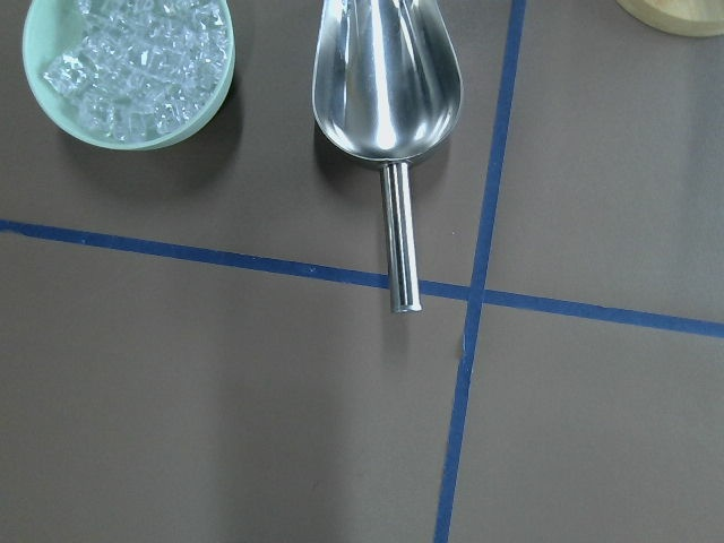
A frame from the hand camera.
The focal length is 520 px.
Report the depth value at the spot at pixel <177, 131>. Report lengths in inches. 12.7 in.
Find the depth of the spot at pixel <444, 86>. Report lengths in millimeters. 341 mm.
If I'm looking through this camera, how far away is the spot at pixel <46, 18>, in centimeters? 33.9 cm.
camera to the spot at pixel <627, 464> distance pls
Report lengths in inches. 14.3 in.
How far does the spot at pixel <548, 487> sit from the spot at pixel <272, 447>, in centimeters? 19.6 cm.
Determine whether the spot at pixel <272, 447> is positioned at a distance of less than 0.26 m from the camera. No.
